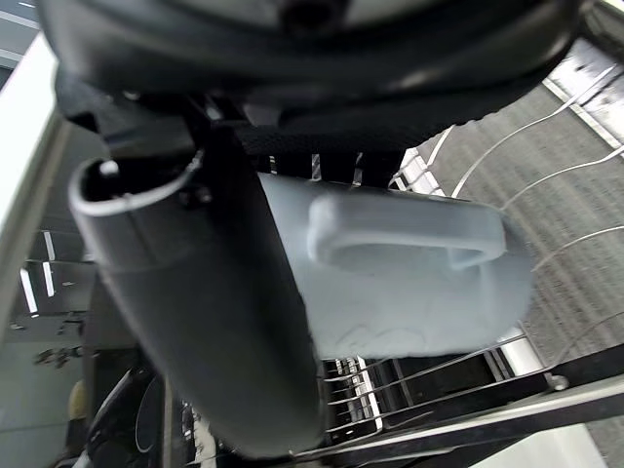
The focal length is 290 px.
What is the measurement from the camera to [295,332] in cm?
6.7

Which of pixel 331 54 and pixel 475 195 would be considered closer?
pixel 331 54

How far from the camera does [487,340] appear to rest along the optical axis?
0.309 feet

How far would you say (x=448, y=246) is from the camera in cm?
7.8

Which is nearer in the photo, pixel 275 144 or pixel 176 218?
pixel 176 218

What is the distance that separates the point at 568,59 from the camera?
21.06 inches

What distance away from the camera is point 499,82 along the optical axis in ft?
0.164

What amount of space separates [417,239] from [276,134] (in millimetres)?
44

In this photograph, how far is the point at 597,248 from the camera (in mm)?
479

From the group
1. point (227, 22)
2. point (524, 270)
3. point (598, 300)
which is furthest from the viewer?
point (598, 300)

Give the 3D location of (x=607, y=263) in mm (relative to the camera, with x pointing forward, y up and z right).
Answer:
(464, -38, 466)

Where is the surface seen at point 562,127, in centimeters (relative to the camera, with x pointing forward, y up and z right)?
(54.0, 21.0, 45.5)

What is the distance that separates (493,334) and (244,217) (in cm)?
8.7

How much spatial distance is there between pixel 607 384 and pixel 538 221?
525mm

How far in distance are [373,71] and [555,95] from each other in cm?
72.1

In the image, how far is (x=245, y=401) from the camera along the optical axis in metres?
0.064

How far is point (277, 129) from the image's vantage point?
5.9 cm

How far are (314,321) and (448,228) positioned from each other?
0.144 feet

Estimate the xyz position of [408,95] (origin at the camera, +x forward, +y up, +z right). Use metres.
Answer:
(0.049, 0.024, 0.015)

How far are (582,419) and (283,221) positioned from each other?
168mm

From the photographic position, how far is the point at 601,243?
0.476 metres

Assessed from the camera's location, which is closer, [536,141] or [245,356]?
[245,356]

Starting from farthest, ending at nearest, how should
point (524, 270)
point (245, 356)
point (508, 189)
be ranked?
point (508, 189)
point (524, 270)
point (245, 356)
